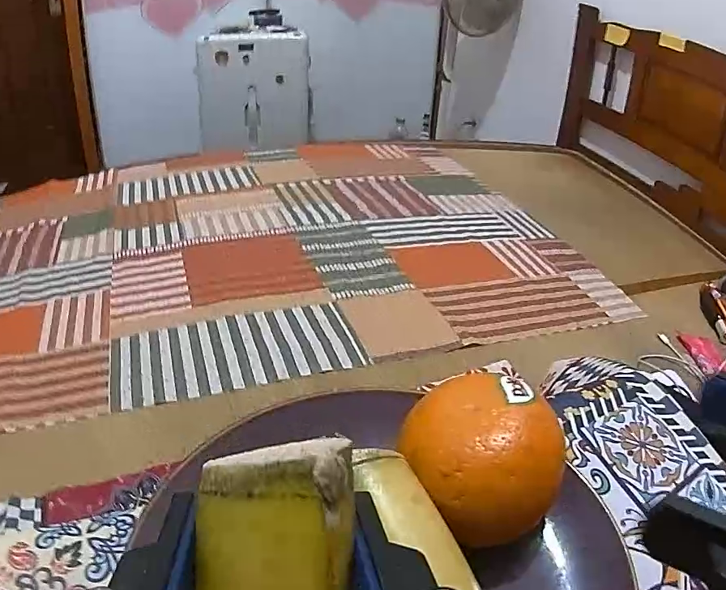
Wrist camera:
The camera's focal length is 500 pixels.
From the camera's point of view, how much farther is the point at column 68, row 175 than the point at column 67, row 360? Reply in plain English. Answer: The point at column 68, row 175 is 165.2 cm farther back.
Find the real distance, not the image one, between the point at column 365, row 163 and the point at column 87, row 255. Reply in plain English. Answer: The distance is about 65.8 cm.
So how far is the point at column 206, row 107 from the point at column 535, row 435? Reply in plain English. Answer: ~158.9 cm
